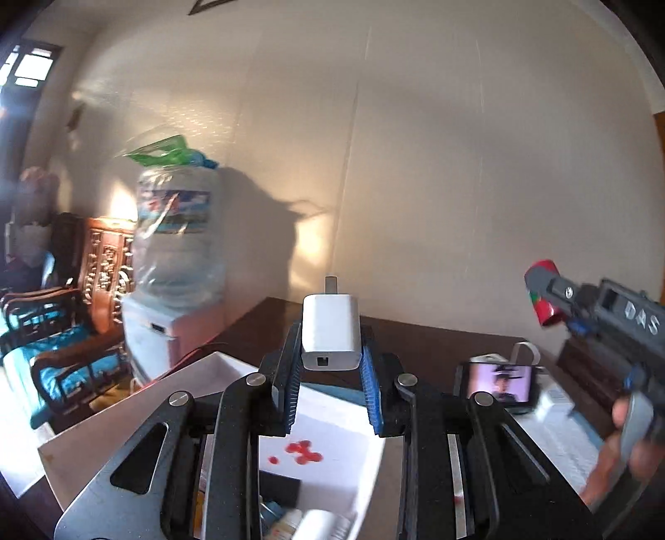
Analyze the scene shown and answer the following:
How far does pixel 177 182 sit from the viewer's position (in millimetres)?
514

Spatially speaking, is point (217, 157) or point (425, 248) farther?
point (217, 157)

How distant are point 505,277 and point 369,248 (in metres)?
0.43

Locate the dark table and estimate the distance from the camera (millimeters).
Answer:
(416,337), 589 millimeters

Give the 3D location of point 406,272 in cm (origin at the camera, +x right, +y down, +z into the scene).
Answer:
(21.5, 0.3, 69.4)

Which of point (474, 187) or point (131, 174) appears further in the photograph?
point (131, 174)

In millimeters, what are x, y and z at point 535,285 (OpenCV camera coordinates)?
(128, 8, 121)

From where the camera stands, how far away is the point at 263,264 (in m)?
0.76

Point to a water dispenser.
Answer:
(175,258)

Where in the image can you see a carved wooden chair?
[62,332]

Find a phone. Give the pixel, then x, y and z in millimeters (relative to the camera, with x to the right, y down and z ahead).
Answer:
[499,384], at (260, 174, 300)

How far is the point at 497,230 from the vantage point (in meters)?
0.63

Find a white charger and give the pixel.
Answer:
(331,337)

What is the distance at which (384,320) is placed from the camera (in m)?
0.68

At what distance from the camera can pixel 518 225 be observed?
609 millimetres

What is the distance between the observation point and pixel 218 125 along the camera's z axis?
2.349ft

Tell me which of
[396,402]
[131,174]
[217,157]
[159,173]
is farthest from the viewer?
[131,174]

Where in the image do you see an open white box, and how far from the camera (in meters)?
(337,461), 0.217 meters

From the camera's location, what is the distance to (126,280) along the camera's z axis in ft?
2.52

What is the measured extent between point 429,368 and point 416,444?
0.45 meters

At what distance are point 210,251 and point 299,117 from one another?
47.5 cm

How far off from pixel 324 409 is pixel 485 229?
645mm

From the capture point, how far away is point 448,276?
0.67 meters
